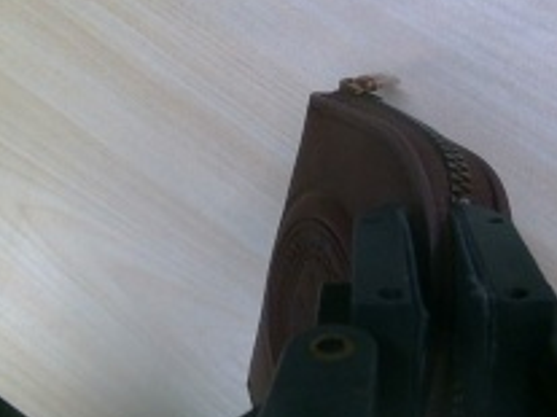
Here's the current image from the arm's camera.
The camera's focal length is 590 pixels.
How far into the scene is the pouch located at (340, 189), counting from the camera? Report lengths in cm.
13.9 cm.
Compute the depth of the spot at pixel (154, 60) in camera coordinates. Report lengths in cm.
21.2 cm.
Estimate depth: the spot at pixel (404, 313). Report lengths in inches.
2.9 in.
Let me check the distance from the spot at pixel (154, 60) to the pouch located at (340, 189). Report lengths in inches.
4.1 in.
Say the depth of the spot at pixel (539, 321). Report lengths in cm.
7.2 cm.
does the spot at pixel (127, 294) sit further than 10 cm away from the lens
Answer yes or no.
Yes.
